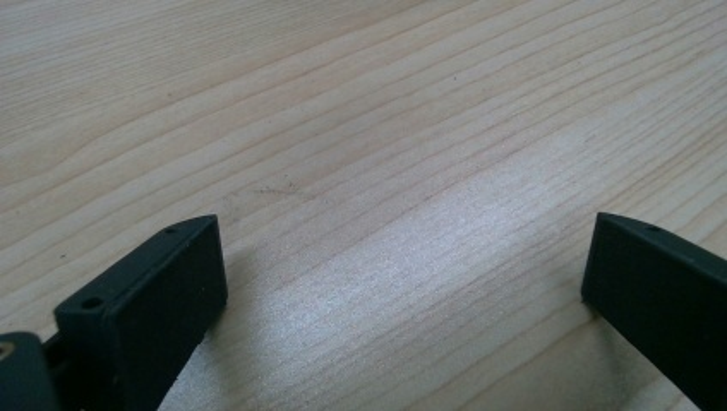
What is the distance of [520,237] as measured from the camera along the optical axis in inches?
5.12

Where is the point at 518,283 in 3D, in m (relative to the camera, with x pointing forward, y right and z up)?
(0.123, 0.051, -0.026)

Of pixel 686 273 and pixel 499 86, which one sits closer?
pixel 686 273

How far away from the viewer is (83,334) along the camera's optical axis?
2.21 inches

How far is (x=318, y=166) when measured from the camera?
143mm

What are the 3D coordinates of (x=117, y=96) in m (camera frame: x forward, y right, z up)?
(0.160, -0.107, 0.048)

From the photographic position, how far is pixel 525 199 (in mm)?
136

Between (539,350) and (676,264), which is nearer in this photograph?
(676,264)

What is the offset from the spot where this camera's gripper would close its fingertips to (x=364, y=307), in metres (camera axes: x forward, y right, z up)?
(0.006, -0.009, -0.025)

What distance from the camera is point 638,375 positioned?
0.108m

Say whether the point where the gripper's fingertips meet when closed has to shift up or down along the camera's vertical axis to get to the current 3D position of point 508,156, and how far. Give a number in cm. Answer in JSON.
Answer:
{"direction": "up", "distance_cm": 2.7}

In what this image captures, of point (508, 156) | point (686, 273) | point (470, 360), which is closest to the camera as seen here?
point (686, 273)

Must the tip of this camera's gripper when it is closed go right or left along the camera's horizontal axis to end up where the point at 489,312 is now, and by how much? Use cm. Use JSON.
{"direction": "right", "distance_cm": 3.1}

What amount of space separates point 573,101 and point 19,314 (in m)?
0.219

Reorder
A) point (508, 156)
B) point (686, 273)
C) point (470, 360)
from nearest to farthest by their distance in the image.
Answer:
point (686, 273), point (470, 360), point (508, 156)

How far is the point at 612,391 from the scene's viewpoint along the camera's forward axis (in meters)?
0.109

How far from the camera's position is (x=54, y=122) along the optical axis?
15.5cm

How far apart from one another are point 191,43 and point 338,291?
5.46 inches

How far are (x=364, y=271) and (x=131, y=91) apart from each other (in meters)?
0.130

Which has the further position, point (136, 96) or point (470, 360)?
point (136, 96)

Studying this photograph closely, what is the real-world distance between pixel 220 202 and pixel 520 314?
11.0cm

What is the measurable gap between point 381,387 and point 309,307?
33 millimetres

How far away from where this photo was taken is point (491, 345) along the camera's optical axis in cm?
11.5

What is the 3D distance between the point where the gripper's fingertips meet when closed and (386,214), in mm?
21

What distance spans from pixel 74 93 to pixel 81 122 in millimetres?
19

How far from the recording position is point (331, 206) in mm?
136

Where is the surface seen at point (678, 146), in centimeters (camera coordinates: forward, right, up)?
(14.6, 12.5, 2.4)
